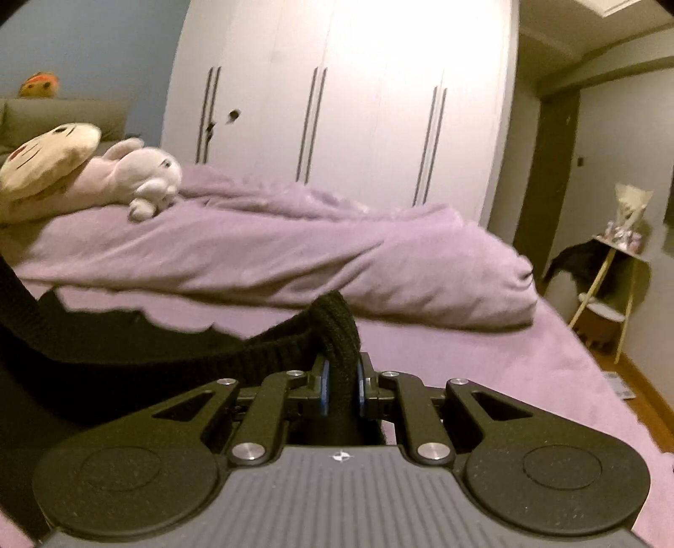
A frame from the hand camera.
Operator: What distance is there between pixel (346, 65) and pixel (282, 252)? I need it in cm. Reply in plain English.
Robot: Between pixel (346, 65) and pixel (282, 252), the distance is 175.6 cm.
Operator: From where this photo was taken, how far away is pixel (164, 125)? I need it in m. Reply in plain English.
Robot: The distance from the camera to pixel (164, 125) is 1.901 m.
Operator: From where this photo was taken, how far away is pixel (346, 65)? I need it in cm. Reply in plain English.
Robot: From the viewpoint of this photo, pixel (346, 65) is 166.2 cm away.
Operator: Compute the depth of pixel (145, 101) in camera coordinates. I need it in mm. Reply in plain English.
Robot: Pixel (145, 101) sits 1573 mm from the camera.
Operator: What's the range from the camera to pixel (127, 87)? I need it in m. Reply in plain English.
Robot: The distance between the lens and pixel (127, 87) is 1.330 m.
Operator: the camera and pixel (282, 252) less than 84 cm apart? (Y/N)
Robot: Y
